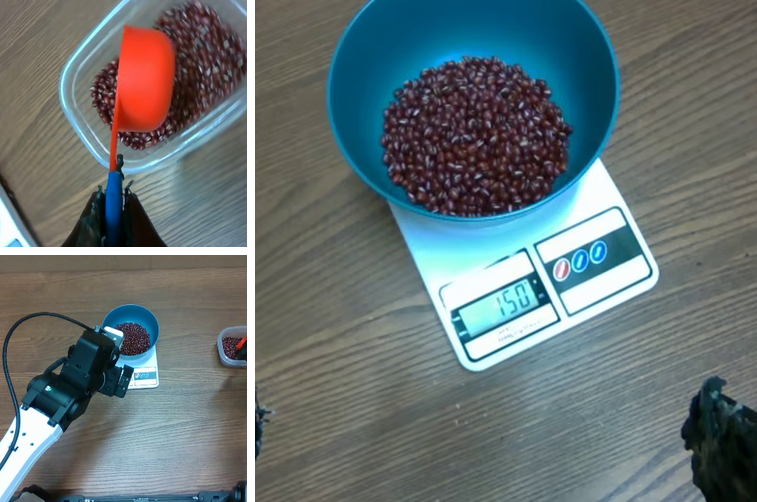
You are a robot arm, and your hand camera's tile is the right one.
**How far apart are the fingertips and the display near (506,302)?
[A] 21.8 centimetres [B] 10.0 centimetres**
A

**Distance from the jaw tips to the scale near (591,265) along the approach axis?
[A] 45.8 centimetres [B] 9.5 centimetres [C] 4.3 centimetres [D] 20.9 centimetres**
D

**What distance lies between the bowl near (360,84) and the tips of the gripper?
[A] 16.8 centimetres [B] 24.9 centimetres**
B

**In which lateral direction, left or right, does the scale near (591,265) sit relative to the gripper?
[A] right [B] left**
A

